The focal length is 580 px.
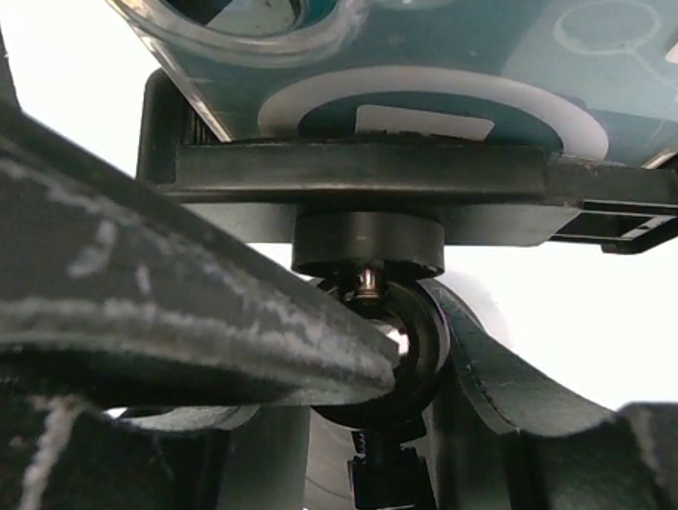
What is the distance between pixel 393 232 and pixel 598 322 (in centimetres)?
20.9

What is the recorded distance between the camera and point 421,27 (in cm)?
7.0

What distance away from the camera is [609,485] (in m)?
0.031

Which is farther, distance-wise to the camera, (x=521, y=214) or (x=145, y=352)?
(x=521, y=214)

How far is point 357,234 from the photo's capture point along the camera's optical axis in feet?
0.329

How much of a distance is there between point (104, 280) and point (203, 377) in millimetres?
15

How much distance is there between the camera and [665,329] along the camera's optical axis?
0.876 feet

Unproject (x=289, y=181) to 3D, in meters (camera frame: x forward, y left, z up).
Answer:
(0.097, 0.008, 0.012)

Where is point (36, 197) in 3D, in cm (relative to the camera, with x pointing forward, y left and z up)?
(3.7, 1.9, 0.4)

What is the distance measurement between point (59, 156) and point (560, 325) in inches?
10.51

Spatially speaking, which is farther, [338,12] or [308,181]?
[308,181]

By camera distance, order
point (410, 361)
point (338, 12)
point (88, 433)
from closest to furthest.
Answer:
1. point (88, 433)
2. point (338, 12)
3. point (410, 361)

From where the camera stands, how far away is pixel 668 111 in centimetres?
8.5

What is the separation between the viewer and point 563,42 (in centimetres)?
7.1

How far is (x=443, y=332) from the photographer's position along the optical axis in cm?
10.2

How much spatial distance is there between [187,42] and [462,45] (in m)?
0.036

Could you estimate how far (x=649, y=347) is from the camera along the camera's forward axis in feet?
0.873

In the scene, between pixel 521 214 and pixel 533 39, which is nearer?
pixel 533 39

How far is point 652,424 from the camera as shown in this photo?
0.032 m

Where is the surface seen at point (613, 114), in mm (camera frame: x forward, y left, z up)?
(87, -43, 22)

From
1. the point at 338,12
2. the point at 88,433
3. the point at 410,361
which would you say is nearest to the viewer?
the point at 88,433

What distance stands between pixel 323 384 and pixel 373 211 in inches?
1.69

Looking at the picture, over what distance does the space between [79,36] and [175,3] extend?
311 millimetres
